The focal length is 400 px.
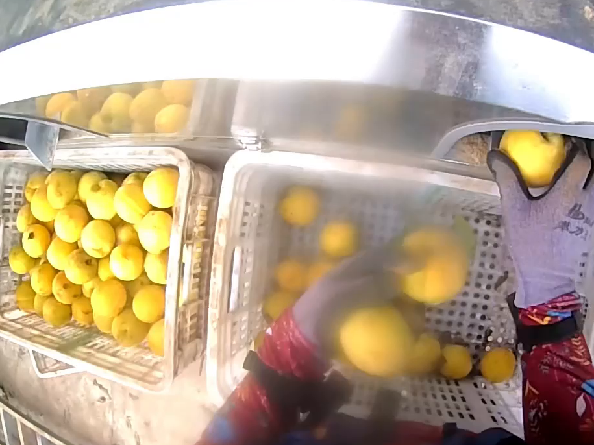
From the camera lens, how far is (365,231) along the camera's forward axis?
74.6cm

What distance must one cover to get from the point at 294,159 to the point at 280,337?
0.238 meters

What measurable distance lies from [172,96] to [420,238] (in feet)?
1.669

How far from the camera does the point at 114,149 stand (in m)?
0.561

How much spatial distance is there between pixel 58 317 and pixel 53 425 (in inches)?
74.36

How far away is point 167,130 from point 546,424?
0.636 m

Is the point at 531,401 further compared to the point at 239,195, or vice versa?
the point at 239,195

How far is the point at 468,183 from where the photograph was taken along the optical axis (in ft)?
1.490

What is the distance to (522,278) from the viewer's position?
1.007 ft

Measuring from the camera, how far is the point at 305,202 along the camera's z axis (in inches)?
29.46

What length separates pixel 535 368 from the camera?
0.293m

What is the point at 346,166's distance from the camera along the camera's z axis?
1.645 feet

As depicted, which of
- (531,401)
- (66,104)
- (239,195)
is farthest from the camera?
(66,104)

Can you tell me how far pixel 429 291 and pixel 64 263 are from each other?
2.145 ft

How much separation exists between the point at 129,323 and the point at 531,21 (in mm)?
718

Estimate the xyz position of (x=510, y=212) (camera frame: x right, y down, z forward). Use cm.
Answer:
(18.7, -1.4, 31.8)

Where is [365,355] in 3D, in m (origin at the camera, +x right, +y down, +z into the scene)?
(0.057, 0.115, 0.326)

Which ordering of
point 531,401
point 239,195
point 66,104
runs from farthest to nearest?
point 66,104 → point 239,195 → point 531,401

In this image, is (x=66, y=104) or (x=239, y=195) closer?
(x=239, y=195)

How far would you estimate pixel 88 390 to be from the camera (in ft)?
6.111

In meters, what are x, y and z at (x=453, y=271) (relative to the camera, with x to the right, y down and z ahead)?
(0.131, 0.040, 0.316)

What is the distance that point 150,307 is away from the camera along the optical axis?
0.672 m
